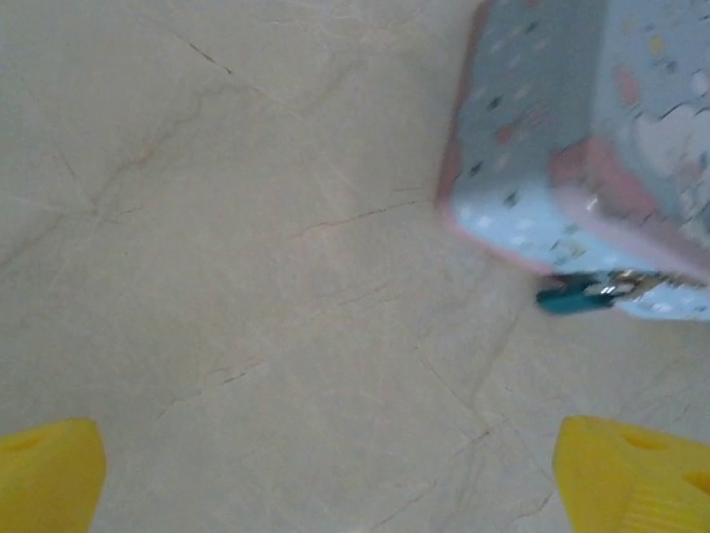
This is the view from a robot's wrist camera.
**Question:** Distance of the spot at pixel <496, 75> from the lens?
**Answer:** 22.0 centimeters

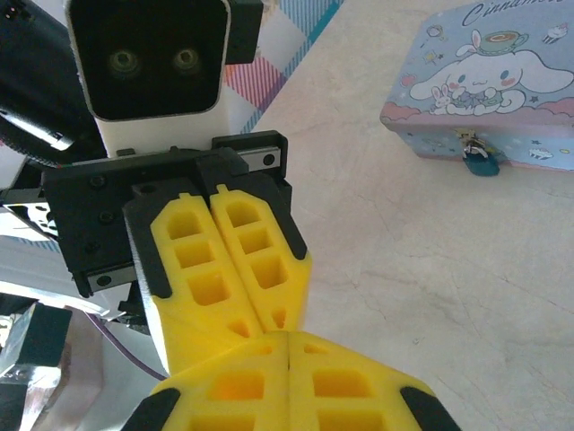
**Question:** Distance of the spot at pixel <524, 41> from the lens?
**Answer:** 27.5 centimeters

